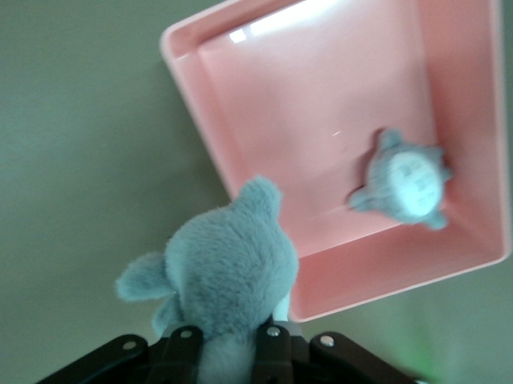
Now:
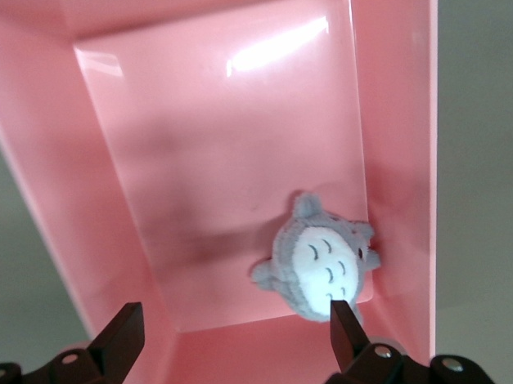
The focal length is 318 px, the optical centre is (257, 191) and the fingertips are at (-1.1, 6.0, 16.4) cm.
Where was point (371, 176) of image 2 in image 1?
[439, 106]
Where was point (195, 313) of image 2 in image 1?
[305, 242]
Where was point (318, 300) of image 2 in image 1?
[412, 205]
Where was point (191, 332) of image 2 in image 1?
[306, 257]
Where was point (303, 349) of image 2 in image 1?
[396, 252]
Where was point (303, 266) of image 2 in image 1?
[397, 182]
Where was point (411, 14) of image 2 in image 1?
out of view
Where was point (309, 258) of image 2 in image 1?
[401, 176]
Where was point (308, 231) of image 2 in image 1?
[397, 156]
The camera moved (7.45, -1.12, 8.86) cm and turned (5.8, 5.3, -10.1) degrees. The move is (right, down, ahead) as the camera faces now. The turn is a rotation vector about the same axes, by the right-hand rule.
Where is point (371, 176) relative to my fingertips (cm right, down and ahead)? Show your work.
In image 1: (439, 106)
Lens distortion: small
With the camera's turn undone = (439, 106) rotated by (-5.8, -5.3, 10.1) degrees = (408, 171)
Parallax in x = 408 - 371 = 37 px
Pixels from centre = 408 - 257 = 151 px
Depth = (focal length × move right - pixels from centre × move ahead) / parallax = (318 × 7.45 - 151 × 8.86) / 37 = (2369.1 - 1337.86) / 37 = 1031.24 / 37 = 27.9 cm
Right of the camera = (x - centre x) × depth / focal length = (371 - 257) × 27.9 / 318 = 10.0 cm
Down from the camera = (y - centre y) × depth / focal length = (176 - 191) × 27.9 / 318 = -1.3 cm
From the fingertips = (right, down, depth) - fingertips = (10.0, -1.3, 27.9) - (-1.1, 6.0, 16.4) = (11.1, -7.3, 11.5) cm
Between the fingers? no
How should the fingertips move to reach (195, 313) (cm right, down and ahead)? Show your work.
In image 1: (305, 242)
Lens distortion: small
With the camera's turn undone = (305, 242) rotated by (-5.8, -5.3, 10.1) degrees = (263, 280)
Parallax in x = 263 - 195 = 68 px
Pixels from centre = 263 - 257 = 6 px
Depth = (focal length × move right - pixels from centre × move ahead) / parallax = (318 × 7.45 - 6 × 8.86) / 68 = (2369.1 - 53.16) / 68 = 2315.94 / 68 = 34.1 cm
Right of the camera ≈ -6.8 cm
Down from the camera ≈ 13.2 cm
From the fingertips = (right, down, depth) - fingertips = (-6.8, 13.2, 34.1) - (-1.1, 6.0, 16.4) = (-5.7, 7.2, 17.7) cm
Between the fingers? no
